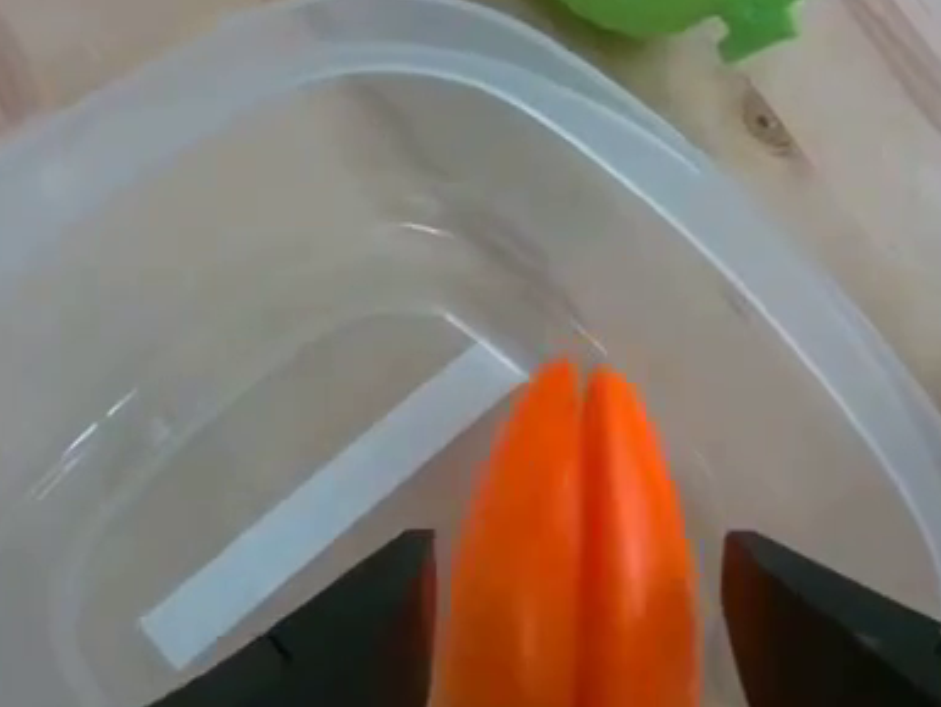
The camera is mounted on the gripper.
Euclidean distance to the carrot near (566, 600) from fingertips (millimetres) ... 7
